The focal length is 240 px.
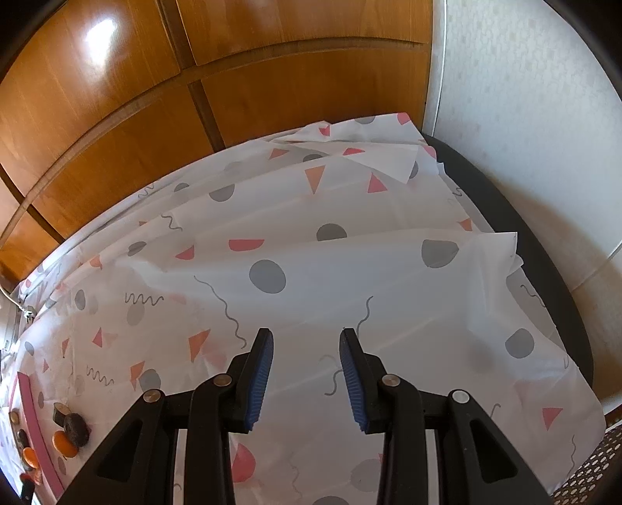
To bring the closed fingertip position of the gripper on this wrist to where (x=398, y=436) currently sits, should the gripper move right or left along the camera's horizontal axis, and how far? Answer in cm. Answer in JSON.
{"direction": "right", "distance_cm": 2.4}

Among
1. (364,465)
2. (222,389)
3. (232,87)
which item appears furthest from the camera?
(232,87)

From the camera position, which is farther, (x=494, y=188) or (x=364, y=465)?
(x=494, y=188)

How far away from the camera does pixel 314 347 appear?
0.606 ft

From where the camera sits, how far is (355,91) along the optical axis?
0.294 meters

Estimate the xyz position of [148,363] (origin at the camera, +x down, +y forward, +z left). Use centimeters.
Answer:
(9.3, 19.2, 15.9)

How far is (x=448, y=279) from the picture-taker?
0.163 meters

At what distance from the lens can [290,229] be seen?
0.813 ft

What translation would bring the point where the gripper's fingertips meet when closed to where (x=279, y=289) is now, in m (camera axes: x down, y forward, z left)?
(-0.022, 0.066, 0.023)

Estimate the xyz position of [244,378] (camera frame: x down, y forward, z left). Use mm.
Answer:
(38, 78, 22)

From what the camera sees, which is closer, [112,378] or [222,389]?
[222,389]

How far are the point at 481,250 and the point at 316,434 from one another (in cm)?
18.9

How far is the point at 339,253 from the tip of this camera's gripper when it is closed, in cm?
7.3

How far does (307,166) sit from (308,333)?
7.12 inches

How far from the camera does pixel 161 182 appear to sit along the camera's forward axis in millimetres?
306

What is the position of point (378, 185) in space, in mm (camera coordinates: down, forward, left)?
(-99, 254, -84)

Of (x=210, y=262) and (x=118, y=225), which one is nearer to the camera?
(x=210, y=262)

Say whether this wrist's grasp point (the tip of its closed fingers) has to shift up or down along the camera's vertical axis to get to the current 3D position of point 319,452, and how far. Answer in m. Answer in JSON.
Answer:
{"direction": "down", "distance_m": 0.101}

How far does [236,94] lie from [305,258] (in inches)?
10.38

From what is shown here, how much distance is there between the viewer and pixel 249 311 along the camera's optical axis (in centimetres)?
20.6

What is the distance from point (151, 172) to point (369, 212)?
330 millimetres

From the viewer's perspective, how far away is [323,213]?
0.826 ft

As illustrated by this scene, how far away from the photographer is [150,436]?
0.045 metres

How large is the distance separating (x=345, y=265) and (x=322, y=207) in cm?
10.0

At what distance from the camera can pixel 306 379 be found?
173 millimetres

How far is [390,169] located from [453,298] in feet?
0.538

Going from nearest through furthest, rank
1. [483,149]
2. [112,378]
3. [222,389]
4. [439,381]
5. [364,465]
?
[222,389] → [364,465] → [439,381] → [112,378] → [483,149]
